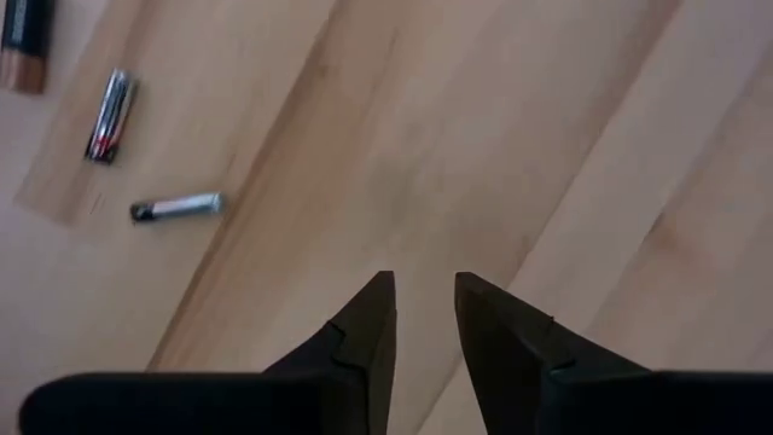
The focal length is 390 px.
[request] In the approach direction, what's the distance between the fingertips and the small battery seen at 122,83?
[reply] About 88 mm.
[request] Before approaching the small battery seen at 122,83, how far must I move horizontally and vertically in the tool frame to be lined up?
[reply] Left: 131 mm / up: 54 mm.
